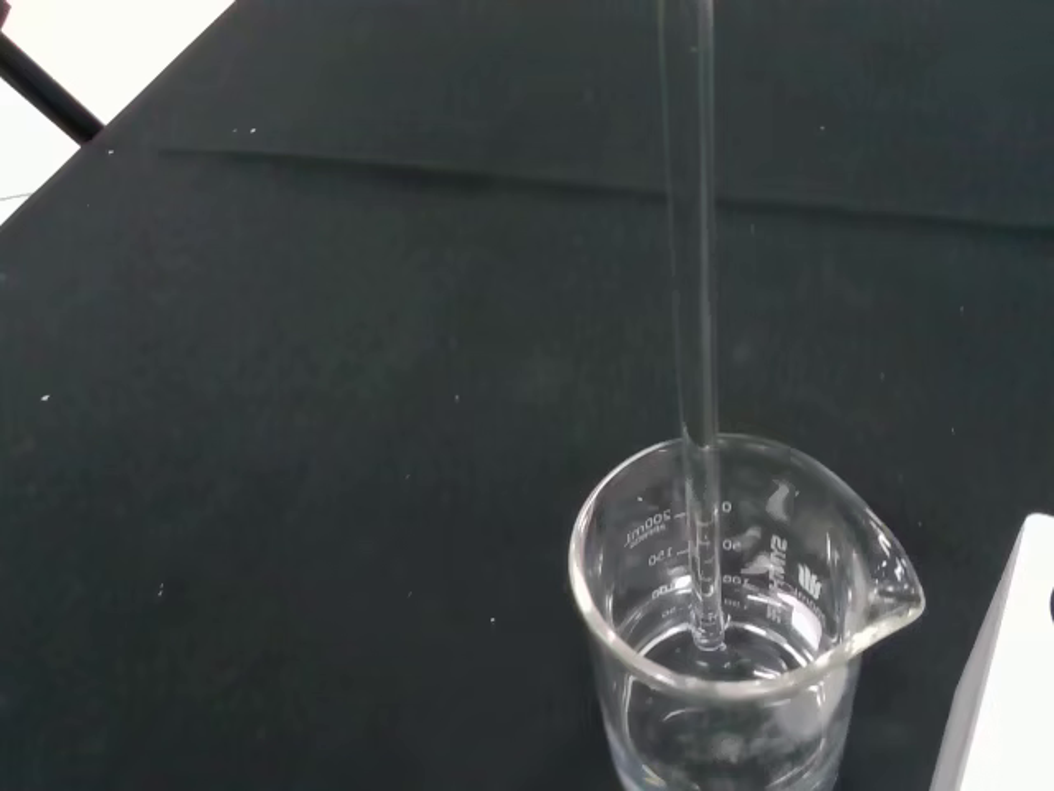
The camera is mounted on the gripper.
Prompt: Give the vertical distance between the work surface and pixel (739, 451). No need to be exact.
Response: It's 94 mm up.

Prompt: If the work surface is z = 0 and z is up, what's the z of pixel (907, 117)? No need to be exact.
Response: It's 0 mm up.

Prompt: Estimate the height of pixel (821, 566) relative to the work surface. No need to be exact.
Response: It's 69 mm up.

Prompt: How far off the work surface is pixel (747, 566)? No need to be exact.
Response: It's 49 mm up.

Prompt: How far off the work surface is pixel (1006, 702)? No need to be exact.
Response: Its height is 86 mm.

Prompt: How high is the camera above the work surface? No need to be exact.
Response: The camera is at 289 mm.

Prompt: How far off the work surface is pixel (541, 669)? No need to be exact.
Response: It's 0 mm up.

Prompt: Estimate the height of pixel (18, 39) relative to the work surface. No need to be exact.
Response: Its height is 52 mm.

